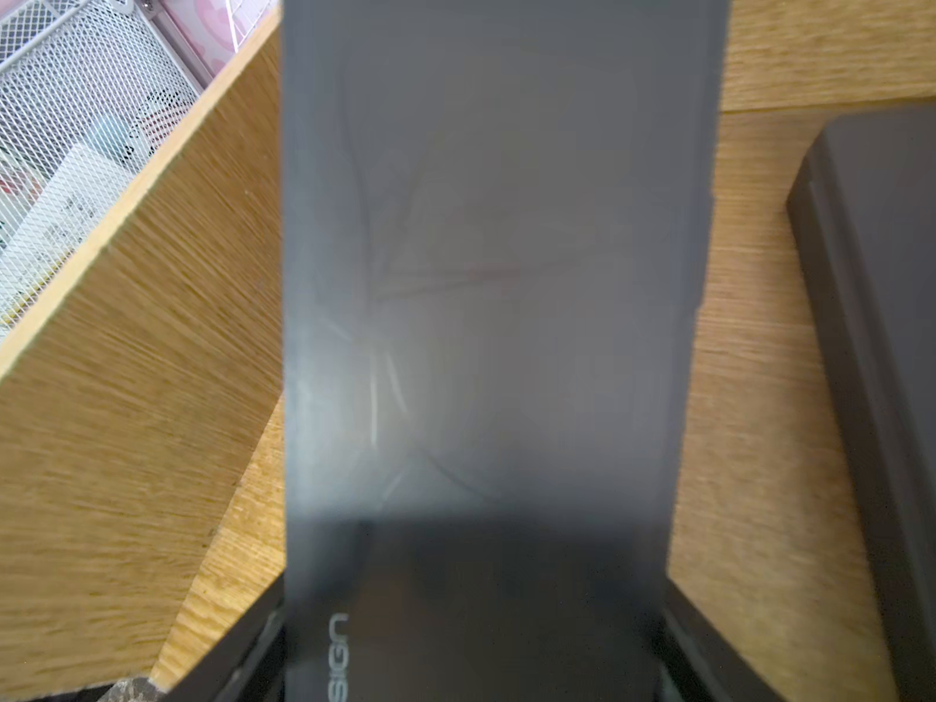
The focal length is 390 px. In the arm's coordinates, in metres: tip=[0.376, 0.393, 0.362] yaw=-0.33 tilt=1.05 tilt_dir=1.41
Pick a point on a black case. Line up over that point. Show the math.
Black case: pixel (906, 203)
Spot straight below the gripper: (484, 585)
Error right in the picture ≈ 0.129 m
Error up in the picture ≈ 0.084 m
Picture right, in the arm's axes = (cos(yaw), sin(yaw)) = (cos(-0.33), sin(-0.33)) = (0.946, -0.324)
Picture up, in the arm's axes = (-sin(yaw), cos(yaw)) = (0.324, 0.946)
Move = error right × picture right + error up × picture up = 0.129 × (0.946, -0.324) + 0.084 × (0.324, 0.946) = (0.149, 0.038) m
Target = tip + move = (0.376, 0.393) + (0.149, 0.038) = (0.525, 0.431) m
Length of the move = √(0.149² + 0.038²) = 0.154 m
Lined up before moving (within 0.02 m)? 0.154 ≥ 0.02, so no
